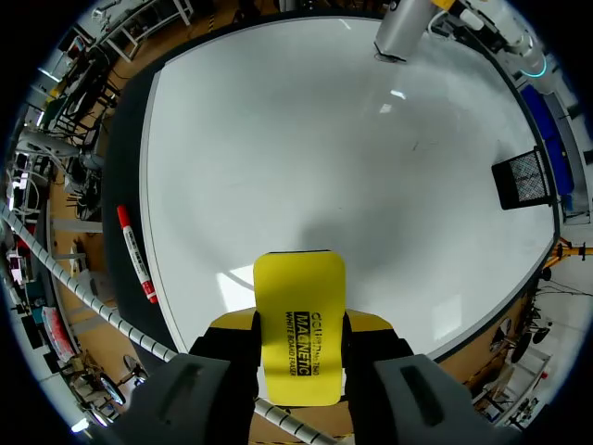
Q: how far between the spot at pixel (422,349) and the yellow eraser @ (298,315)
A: ~202 millimetres
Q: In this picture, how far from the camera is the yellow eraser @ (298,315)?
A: ~93 millimetres
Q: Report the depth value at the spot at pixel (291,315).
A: ~93 millimetres
